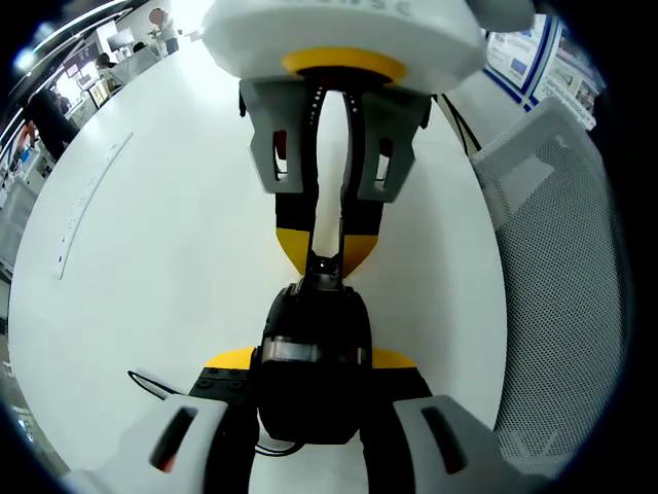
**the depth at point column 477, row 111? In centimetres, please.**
~141.6 centimetres

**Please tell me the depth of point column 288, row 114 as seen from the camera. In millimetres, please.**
~83 millimetres

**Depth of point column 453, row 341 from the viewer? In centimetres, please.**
~14.4 centimetres

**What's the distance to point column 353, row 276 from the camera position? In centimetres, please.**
~16.4 centimetres

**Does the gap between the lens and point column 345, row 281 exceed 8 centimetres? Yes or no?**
yes

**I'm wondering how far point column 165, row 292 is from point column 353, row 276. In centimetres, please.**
~15.9 centimetres

